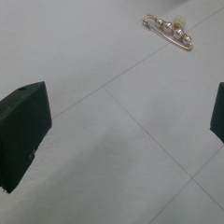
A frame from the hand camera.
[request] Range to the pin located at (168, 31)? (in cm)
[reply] 19.1 cm
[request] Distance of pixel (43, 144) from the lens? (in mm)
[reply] 138 mm
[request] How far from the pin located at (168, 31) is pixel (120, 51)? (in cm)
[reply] 5.2 cm
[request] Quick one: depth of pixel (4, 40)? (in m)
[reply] 0.187 m
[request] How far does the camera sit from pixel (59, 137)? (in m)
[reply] 0.141 m
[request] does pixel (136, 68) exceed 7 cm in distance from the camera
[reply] yes
